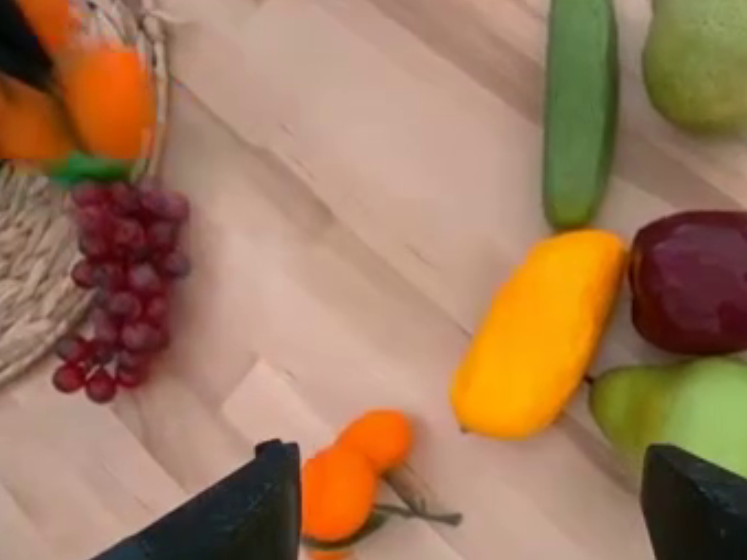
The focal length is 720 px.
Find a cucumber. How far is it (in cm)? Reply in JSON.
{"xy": [580, 111], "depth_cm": 35.7}
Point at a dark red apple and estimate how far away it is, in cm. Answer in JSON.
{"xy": [732, 274], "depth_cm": 30.4}
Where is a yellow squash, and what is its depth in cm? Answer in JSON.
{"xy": [516, 384], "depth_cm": 33.3}
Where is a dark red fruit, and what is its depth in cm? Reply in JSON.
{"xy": [71, 378], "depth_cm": 42.0}
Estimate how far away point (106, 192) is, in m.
0.404
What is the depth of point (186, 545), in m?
0.071
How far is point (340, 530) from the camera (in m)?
0.329
